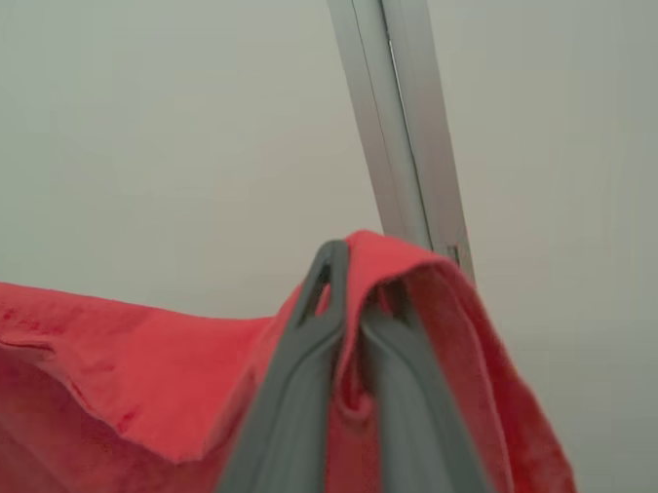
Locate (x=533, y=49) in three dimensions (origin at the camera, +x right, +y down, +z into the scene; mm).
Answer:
(138, -134, 309)

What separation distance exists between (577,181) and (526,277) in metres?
0.085

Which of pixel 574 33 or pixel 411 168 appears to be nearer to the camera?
pixel 574 33

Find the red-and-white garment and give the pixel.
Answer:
[78, 370]

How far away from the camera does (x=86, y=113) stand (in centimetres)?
45.1

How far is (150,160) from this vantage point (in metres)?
0.446

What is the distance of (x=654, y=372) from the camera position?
1.204ft

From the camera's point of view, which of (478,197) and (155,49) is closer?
(478,197)

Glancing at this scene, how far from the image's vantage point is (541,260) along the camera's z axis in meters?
0.363

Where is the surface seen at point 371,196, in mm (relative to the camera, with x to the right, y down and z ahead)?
(35, -42, 391)

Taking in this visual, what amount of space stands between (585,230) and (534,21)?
6.05 inches

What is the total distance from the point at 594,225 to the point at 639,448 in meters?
0.214

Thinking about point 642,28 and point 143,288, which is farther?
point 143,288

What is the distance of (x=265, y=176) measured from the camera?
1.355 ft

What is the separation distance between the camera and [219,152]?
16.49 inches

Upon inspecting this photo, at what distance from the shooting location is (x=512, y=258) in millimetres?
370

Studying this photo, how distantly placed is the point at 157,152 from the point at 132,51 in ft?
0.290

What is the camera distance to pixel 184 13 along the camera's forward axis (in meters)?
0.385
